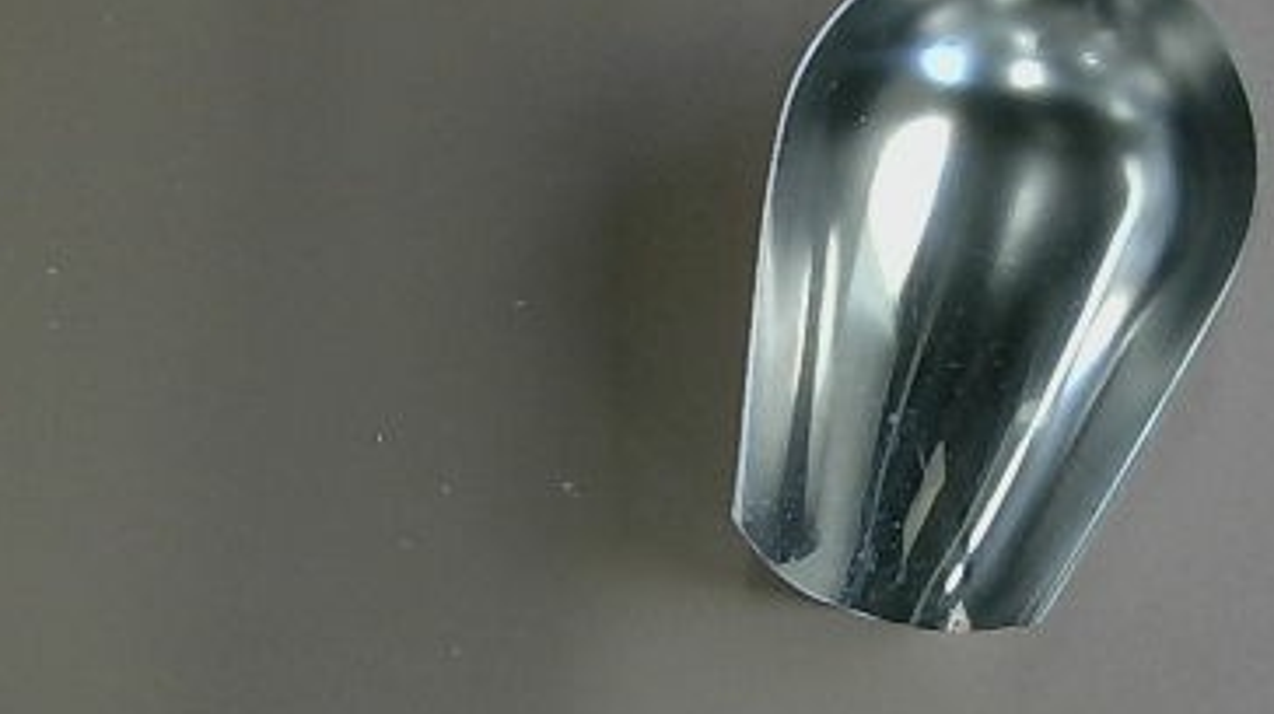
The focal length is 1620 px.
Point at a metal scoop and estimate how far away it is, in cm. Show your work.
Pixel: (1009, 204)
Opposite edges: (795, 78), (1254, 159)
Apparent size = √((1254 − 795)² + (159 − 78)²) = 466 px
Actual size ≈ 9.2 cm
Distance from the camera = focal length × actual size ÷ apparent size = 1620 × 9.2 ÷ 466 = 32.0 cm
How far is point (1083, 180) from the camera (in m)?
0.335
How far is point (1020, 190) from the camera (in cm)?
33.7
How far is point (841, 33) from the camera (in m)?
0.318
